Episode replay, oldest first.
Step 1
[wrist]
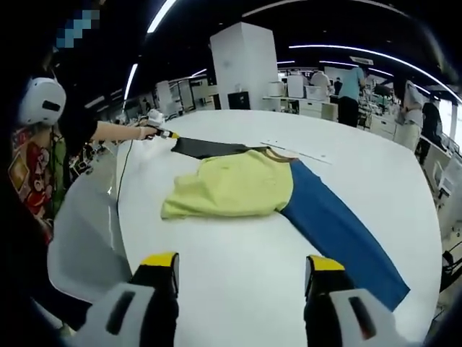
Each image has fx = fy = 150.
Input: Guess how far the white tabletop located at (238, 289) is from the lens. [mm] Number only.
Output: 183
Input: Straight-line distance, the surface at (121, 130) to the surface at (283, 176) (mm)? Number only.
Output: 616
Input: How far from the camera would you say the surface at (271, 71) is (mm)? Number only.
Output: 2538
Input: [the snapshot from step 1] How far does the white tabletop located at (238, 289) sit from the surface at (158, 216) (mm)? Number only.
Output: 253
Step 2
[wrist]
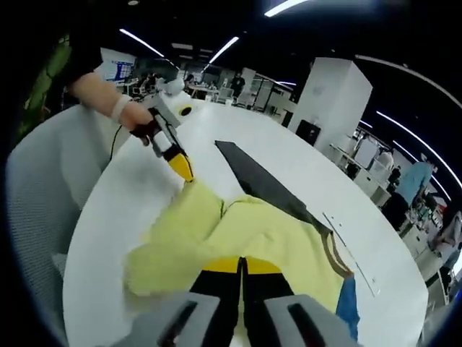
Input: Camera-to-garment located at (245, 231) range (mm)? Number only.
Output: 249
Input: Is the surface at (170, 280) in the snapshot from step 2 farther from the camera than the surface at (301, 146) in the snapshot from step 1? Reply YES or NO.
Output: NO
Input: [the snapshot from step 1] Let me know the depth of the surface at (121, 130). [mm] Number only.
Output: 437
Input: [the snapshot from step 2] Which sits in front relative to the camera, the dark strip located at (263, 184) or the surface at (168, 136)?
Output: surface at (168, 136)
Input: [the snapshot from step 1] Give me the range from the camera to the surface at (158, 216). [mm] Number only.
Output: 326
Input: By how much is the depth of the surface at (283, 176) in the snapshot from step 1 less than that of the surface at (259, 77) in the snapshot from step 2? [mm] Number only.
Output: 4344
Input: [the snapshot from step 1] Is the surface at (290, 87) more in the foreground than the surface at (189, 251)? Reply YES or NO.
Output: NO
